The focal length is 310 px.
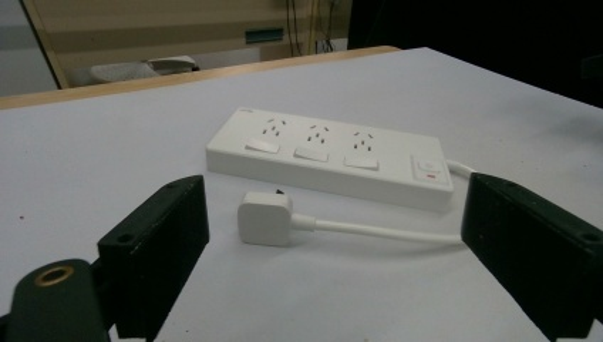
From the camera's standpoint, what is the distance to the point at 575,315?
6.5cm

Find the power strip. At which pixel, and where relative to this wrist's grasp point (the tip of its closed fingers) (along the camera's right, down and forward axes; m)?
(327, 156), offset (0.013, -0.021, 0.158)

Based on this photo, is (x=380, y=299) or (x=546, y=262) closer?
(x=546, y=262)

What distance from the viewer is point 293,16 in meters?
1.513

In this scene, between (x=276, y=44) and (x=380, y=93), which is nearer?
(x=380, y=93)

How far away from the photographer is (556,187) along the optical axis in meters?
0.298

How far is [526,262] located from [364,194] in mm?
187

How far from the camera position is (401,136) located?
310 mm

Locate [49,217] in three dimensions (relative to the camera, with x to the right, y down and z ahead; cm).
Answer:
(-18.8, 3.4, 22.8)

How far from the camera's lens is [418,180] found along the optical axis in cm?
25.2

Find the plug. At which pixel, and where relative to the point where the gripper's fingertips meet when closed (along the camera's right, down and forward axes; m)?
(265, 217), offset (-0.034, 0.023, 0.095)

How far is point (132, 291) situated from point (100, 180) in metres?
0.243

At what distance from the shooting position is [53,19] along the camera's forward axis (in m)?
1.084

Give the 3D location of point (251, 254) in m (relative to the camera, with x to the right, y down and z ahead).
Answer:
(-0.035, 0.057, 0.214)

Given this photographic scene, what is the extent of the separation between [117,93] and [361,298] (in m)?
0.389

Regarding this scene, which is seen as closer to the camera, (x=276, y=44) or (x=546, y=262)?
(x=546, y=262)

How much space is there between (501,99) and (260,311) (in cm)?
47.7

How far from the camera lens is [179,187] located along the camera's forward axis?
8.9cm

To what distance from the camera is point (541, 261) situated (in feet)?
0.236
